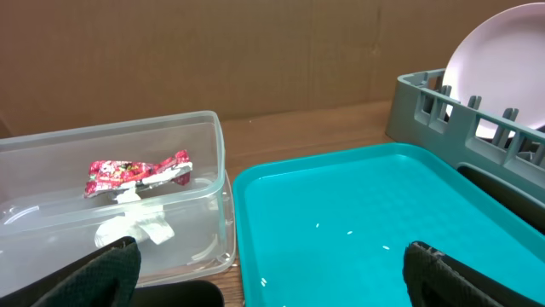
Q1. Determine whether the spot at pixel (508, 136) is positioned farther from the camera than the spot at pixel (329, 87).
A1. No

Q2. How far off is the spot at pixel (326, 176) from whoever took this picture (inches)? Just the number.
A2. 16.0

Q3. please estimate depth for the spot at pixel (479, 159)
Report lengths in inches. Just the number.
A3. 13.6

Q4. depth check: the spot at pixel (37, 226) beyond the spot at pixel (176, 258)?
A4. No

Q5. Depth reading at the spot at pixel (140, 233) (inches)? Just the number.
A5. 9.6

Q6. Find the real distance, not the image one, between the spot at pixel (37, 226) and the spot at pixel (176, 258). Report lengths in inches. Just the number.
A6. 4.6

